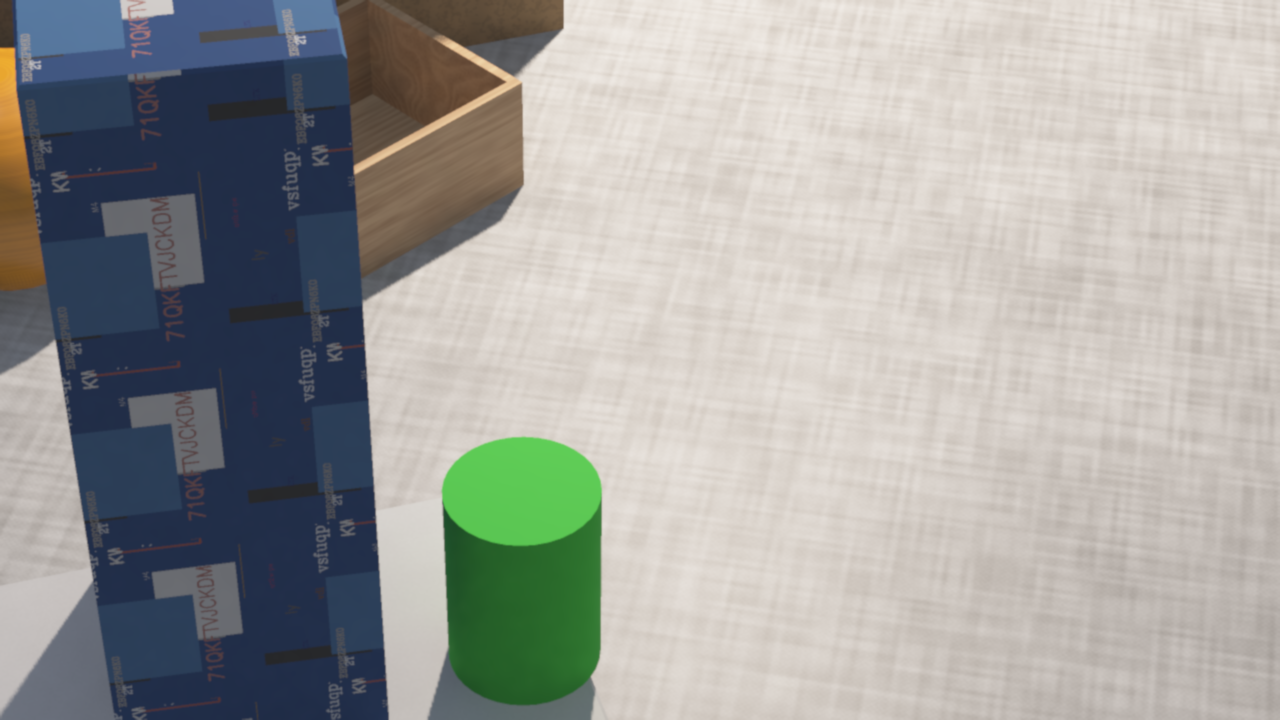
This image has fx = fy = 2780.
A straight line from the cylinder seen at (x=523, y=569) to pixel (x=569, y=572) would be 12 millimetres long.
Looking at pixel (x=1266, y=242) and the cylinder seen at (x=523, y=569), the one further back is pixel (x=1266, y=242).
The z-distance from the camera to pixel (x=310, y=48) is 552 millimetres.
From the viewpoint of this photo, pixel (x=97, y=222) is 565 millimetres away.
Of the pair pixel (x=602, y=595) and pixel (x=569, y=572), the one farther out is pixel (x=602, y=595).
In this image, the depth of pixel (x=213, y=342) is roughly 590 millimetres.
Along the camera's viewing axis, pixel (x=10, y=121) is 907 millimetres out.
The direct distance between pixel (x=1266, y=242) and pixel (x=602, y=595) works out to 295 millimetres.
